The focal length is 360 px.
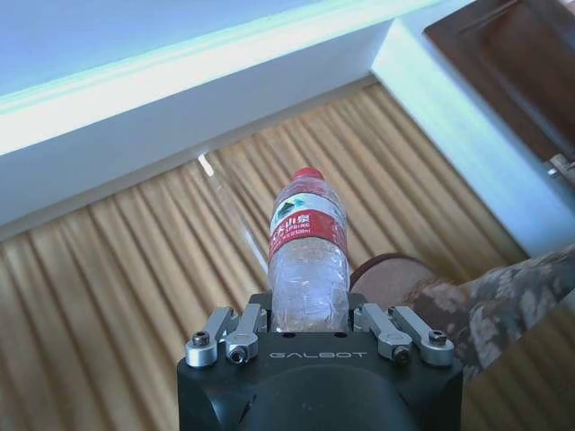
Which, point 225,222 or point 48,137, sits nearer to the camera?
point 48,137

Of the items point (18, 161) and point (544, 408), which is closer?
point (18, 161)

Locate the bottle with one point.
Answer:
(307,252)

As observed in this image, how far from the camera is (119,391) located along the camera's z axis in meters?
1.922

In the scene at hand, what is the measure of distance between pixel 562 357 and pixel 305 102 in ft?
8.184

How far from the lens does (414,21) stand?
7.357ft

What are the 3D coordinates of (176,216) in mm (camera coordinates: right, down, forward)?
(-747, -26, 2343)

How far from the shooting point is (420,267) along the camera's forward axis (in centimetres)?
184.0

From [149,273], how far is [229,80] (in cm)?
124.0

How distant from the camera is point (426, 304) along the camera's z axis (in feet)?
4.984

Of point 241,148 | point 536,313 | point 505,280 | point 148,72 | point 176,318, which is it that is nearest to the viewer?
point 536,313

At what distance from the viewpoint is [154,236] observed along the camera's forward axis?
2266 millimetres

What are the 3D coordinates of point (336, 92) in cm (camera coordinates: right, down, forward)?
(39.1, -105.9, 292.2)

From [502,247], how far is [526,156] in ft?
3.135

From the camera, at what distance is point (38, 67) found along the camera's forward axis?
152.1cm

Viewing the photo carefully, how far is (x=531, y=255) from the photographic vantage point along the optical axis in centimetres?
218.8

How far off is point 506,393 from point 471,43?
218.2 centimetres

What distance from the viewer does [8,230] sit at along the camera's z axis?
6.692 ft
